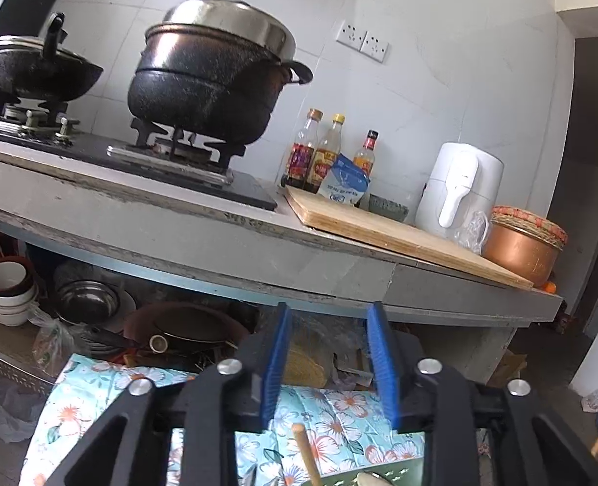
The distance between the lens and the concrete counter seen at (279, 239) is 318 mm.
Looking through the camera, the white kettle seen at (461, 190) is about 715 mm away.
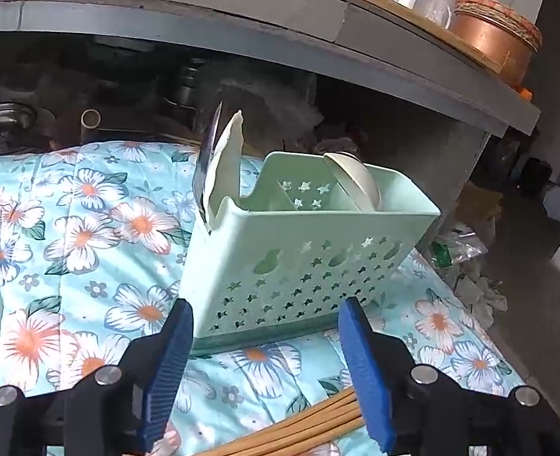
The distance between the lens and point (248, 295) is 235 mm.
Looking through the camera, the green basket seen at (301, 250) is about 223 mm away.
